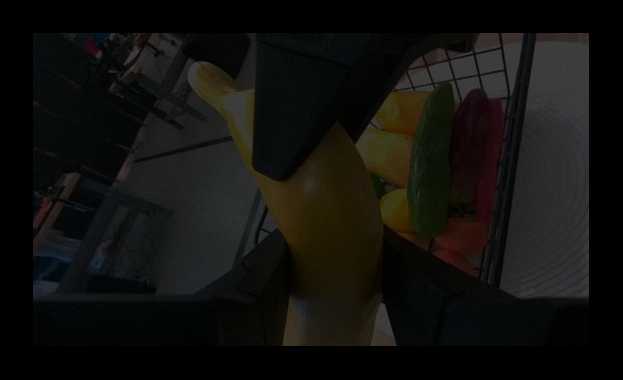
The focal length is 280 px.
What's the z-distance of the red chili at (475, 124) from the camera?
I'd estimate 0.28 m.
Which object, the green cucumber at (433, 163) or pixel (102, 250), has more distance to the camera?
The farther one is pixel (102, 250).
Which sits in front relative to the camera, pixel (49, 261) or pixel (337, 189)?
That's pixel (337, 189).
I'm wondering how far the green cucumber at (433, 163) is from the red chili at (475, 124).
approx 0.07 m
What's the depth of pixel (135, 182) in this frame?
Somewhere near 3.96 m.
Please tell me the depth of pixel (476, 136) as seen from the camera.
Estimated at 0.28 m.
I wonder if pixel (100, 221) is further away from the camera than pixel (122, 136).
No
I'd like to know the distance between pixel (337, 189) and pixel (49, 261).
It comes to 3.16 m.
